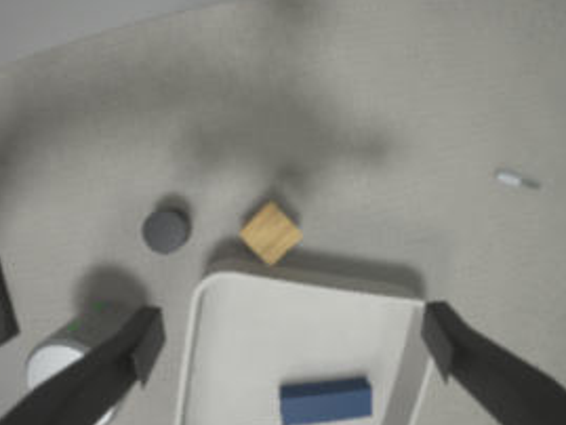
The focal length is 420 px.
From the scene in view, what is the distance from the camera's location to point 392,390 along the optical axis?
36.8 cm

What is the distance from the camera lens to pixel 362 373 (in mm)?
366

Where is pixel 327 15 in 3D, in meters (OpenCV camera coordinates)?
(0.040, -0.177, 0.345)

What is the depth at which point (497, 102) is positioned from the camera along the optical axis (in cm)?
36.2

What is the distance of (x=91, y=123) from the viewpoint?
33.7cm

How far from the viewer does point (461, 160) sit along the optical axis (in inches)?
14.28

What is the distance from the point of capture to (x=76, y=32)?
107.3 centimetres

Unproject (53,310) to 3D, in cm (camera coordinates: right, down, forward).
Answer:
(-21.4, 9.5, 34.5)

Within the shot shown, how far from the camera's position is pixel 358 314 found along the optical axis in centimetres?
36.2

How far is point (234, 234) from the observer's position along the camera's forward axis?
0.352 meters
